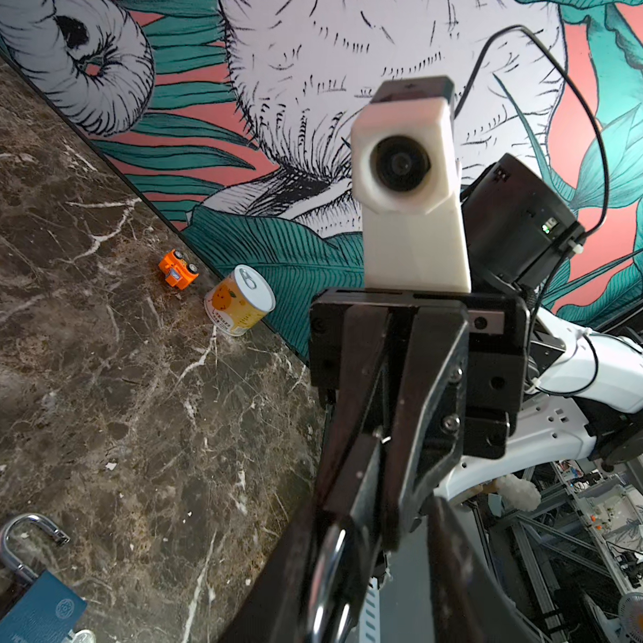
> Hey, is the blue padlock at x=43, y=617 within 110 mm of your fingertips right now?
no
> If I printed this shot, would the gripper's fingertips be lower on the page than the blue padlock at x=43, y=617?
no
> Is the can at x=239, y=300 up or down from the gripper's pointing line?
down
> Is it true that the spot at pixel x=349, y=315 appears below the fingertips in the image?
no
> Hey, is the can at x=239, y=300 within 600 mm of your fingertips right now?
yes
